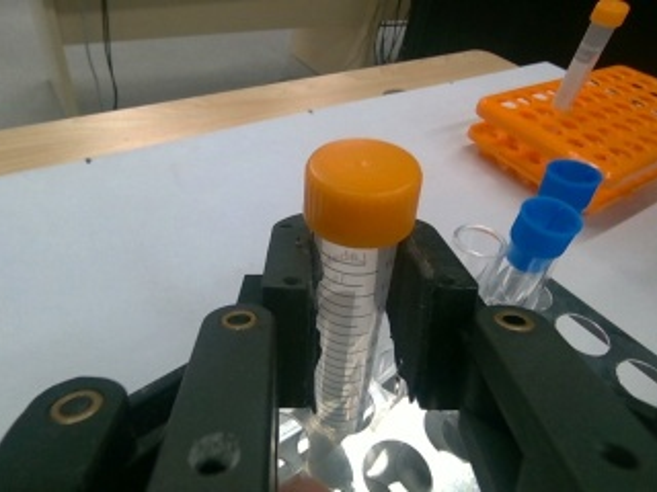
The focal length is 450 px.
Input: which one is more distant the rack at x=610, y=349 or the tube at x=358, y=277
Output: The rack.
Input: what's the real distance the rack at x=610, y=349 to the tube at x=358, y=277
Roughly is fine. Write numbers in words.
Output: Twelve centimetres.
Input: What depth would a depth sensor at the camera report for the point at x=9, y=52? Roughly is fine. Write numbers in words.
Output: One hundred ninety-two centimetres.
Input: From the viewpoint of this shot, is the point at x=440, y=37 under 110 centimetres away?
Output: No.
Input: I need to know which is nearer the camera, the point at x=454, y=173 or the point at x=294, y=64.
Output: The point at x=454, y=173.
Input: Please report the distance between the lens and the point at x=495, y=220. Roughly is fine. Write numbers in words.
Output: Thirty-four centimetres.
